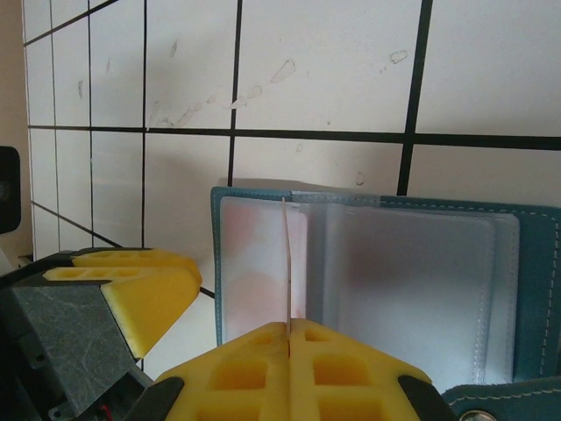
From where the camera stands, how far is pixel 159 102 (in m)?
0.239

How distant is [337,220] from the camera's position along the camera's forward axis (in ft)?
0.469

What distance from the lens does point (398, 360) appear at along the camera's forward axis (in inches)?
2.70

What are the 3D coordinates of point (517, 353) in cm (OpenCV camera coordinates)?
(7.4, 4.4, 10.7)

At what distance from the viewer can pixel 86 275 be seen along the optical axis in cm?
14.7

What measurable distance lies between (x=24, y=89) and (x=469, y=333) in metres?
0.554

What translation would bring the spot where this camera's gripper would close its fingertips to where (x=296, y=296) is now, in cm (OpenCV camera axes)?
(0.5, 0.3, 6.5)

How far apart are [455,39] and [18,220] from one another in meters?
0.207

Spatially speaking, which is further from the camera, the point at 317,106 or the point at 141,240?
the point at 141,240

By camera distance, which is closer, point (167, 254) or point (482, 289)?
point (482, 289)

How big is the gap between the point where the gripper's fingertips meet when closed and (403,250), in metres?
0.059

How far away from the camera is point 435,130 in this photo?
0.123 m

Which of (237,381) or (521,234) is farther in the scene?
(521,234)

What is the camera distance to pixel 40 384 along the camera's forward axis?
14.7 cm

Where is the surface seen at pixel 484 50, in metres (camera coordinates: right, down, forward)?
(0.066, -0.053, 0.111)

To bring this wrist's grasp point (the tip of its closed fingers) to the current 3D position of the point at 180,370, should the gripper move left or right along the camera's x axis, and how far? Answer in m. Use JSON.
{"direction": "left", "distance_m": 0.021}

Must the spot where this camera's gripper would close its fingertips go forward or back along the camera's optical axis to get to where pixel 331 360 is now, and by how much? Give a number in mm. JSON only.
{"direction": "back", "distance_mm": 23}

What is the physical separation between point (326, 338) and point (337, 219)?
7.0cm

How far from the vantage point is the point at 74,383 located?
141 millimetres

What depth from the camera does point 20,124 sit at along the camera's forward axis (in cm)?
46.3

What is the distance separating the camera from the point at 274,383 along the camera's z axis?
2.42 inches

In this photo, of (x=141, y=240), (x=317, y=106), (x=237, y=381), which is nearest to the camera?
(x=237, y=381)

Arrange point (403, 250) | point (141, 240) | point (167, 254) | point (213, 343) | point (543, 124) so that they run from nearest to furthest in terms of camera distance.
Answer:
point (543, 124) → point (403, 250) → point (167, 254) → point (213, 343) → point (141, 240)

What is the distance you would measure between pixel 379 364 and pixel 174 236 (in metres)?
0.198

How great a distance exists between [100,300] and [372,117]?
0.131 meters

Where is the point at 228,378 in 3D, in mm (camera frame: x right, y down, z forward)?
(-11, 34, 72)

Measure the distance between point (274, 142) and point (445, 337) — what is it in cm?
11.3
